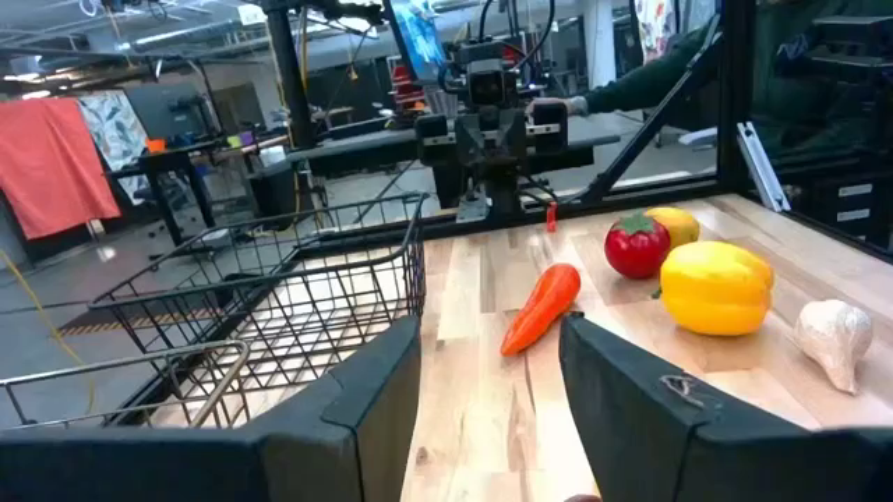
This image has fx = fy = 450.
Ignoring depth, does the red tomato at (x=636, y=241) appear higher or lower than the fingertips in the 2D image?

higher

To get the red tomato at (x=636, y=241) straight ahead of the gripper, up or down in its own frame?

down

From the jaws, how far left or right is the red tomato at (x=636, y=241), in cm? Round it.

right by 19 cm

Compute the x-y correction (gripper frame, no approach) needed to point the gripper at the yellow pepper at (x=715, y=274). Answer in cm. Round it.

right by 20 cm and down by 8 cm

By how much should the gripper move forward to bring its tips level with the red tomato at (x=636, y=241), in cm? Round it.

36 cm

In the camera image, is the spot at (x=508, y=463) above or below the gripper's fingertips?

below

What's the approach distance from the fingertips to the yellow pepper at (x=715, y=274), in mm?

237 mm

